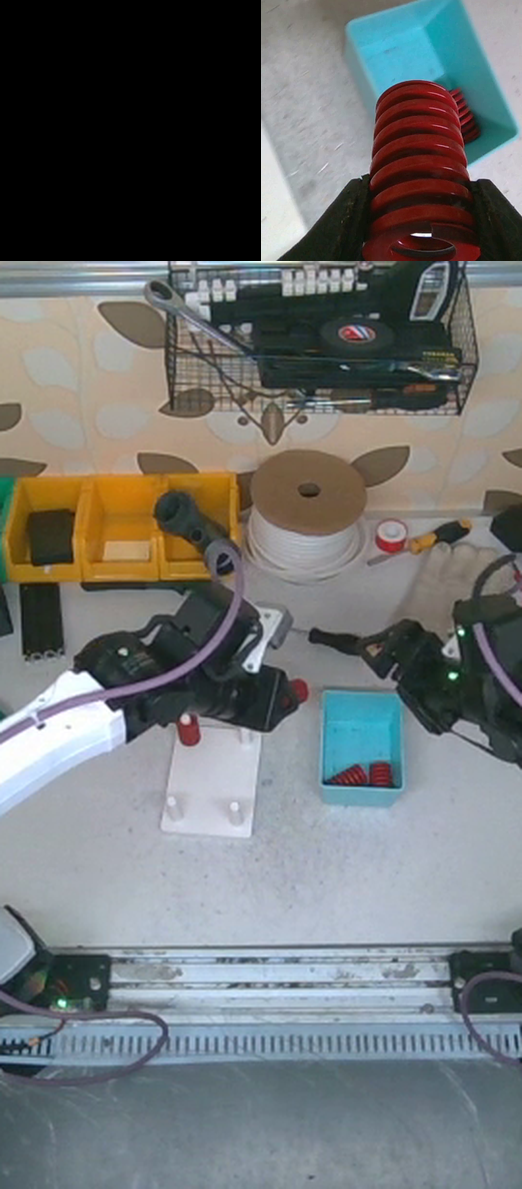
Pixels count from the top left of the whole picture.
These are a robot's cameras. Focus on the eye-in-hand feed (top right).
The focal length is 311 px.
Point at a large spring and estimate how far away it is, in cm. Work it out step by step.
Location: (419, 148)
Endpoints: (371, 177), (469, 177)
Size in the image = 469 - 371 = 98 px
True size ≈ 2.7 cm
Depth = focal length × true size / size in the image = 311 × 2.7 / 98 = 8.6 cm
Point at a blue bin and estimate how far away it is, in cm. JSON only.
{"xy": [402, 45], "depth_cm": 32.2}
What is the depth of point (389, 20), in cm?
26.7
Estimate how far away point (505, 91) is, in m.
0.364
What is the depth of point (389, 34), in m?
0.311
